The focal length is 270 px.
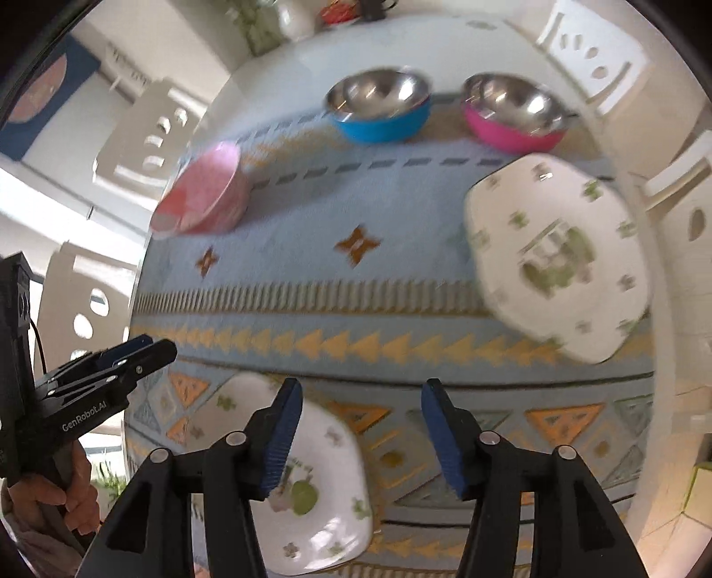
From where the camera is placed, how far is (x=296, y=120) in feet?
1.007

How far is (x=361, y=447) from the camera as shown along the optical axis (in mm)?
202

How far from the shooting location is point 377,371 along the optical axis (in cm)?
21.2

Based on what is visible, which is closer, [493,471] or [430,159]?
[493,471]

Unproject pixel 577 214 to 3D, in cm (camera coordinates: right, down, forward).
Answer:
(19.9, -9.1, 17.9)

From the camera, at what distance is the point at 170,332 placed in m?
0.282

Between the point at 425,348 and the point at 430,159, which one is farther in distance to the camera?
the point at 430,159

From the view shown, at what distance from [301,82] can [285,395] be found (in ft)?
1.624

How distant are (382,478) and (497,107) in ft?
1.170

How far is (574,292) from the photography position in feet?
0.588

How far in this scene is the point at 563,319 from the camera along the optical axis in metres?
0.178

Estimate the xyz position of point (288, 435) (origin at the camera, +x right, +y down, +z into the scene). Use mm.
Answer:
(-26, 44, 90)

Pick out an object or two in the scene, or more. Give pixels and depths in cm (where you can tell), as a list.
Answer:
- table (401,45)
- blue bowl (383,109)
- pink bowl (205,196): 29.8 cm
- cloth (356,289): 23.1 cm

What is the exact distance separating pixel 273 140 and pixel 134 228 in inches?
14.48

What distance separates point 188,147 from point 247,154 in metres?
0.214

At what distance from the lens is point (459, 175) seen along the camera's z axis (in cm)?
22.9

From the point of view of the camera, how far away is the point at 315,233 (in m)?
0.253

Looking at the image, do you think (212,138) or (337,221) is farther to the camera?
(212,138)
